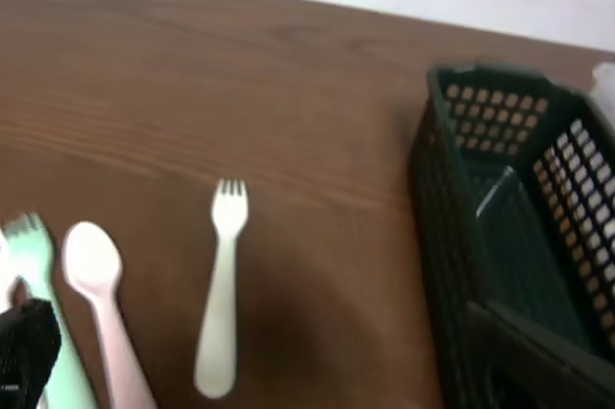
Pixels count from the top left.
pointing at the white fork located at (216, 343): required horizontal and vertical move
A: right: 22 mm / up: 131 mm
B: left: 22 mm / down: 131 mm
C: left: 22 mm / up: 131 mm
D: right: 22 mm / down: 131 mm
B
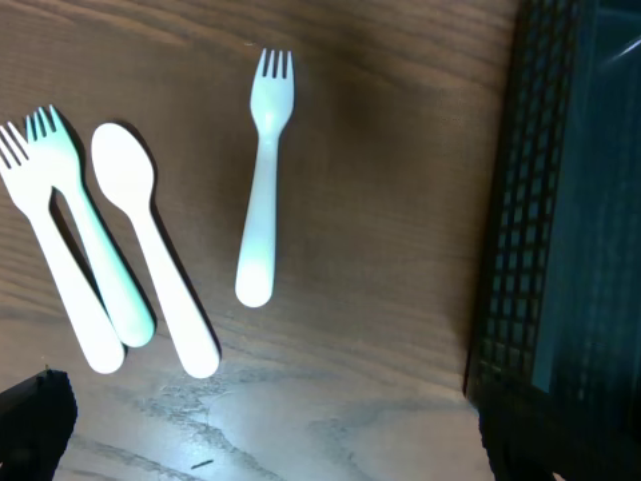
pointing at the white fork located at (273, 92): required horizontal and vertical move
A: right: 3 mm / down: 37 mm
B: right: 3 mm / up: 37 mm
B
